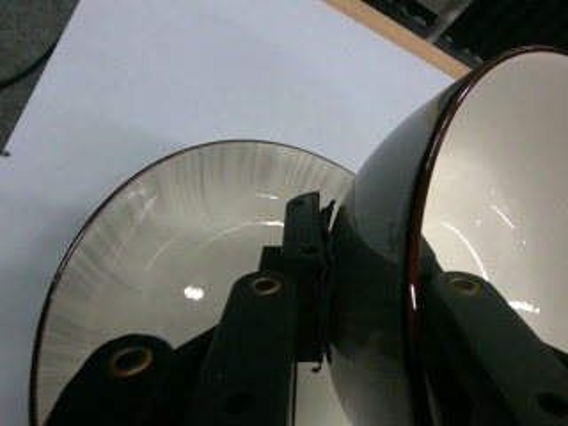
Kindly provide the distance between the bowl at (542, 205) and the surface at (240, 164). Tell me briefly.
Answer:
13.9cm
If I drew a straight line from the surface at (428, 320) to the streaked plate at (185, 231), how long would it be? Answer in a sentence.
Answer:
My estimate is 11.7cm.
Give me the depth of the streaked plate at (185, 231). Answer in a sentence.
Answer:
I'd estimate 16.4cm.
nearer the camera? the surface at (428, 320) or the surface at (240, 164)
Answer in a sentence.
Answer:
The surface at (428, 320) is nearer.
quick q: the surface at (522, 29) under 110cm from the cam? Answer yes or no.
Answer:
no
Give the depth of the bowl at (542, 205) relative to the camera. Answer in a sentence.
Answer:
Its depth is about 16.8cm.
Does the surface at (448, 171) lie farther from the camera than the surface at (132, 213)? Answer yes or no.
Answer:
yes
